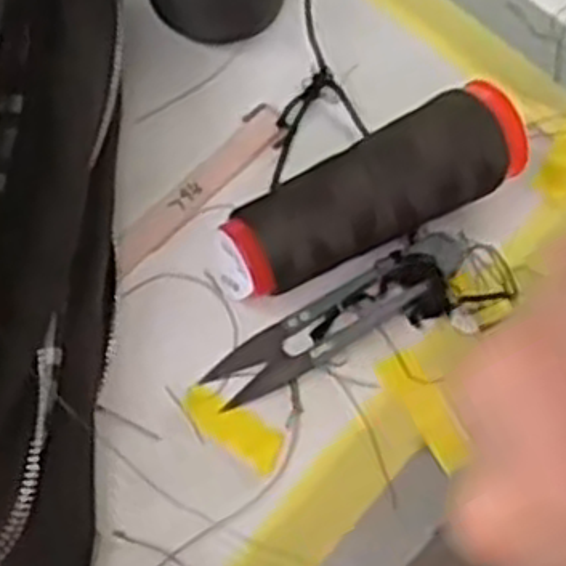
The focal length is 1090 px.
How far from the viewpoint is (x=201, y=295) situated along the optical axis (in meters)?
0.397

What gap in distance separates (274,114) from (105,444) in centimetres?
14.9

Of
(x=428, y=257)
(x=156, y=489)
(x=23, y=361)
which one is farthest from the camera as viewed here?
(x=428, y=257)

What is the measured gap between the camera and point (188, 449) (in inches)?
14.65

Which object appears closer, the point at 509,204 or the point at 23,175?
the point at 23,175

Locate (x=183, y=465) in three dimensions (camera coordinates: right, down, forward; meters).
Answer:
(-0.034, 0.063, 0.370)

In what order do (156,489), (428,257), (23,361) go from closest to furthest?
(23,361) < (156,489) < (428,257)

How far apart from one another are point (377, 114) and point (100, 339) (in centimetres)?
14.6

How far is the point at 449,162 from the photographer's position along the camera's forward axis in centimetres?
39.3

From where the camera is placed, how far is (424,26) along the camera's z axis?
18.52 inches

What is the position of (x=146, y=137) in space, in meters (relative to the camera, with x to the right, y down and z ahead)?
(-0.053, -0.056, 0.423)

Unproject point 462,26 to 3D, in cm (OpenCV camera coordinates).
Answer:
(7.3, -10.5, 46.2)

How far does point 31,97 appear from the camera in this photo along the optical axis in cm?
36.0

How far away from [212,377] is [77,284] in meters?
0.061

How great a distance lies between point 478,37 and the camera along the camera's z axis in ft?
1.518

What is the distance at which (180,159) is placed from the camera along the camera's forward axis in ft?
1.386

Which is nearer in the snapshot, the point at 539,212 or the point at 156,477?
the point at 156,477

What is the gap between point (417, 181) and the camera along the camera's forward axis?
38.9cm

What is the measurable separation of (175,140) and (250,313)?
0.078 m

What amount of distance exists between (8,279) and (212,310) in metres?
0.087

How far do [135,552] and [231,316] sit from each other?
0.093 meters

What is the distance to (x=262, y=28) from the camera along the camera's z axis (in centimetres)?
44.3

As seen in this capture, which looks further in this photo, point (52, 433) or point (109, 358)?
point (109, 358)
